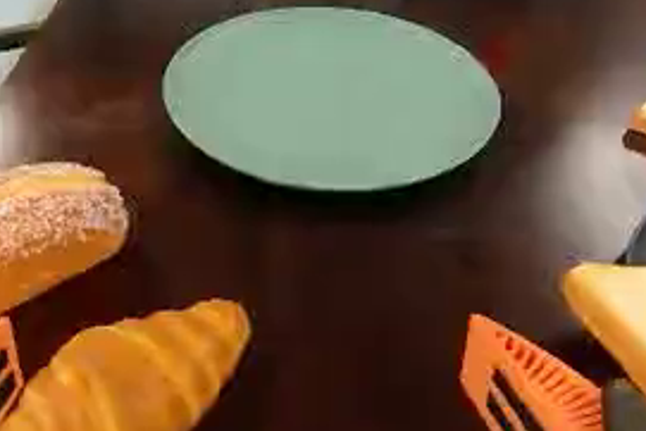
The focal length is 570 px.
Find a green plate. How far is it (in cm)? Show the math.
Position in the image: (306, 96)
Endpoints: (165, 98), (499, 98)
Size in the image = 499 - 165 = 334 px
True size ~ 24.9 cm
Distance = focal length * true size / size in the image = 570 * 24.9 / 334 = 42.5 cm
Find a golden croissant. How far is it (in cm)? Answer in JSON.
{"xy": [127, 389], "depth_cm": 23.0}
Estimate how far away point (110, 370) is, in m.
0.23
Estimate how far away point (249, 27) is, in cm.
50.7
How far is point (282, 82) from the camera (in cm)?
45.5
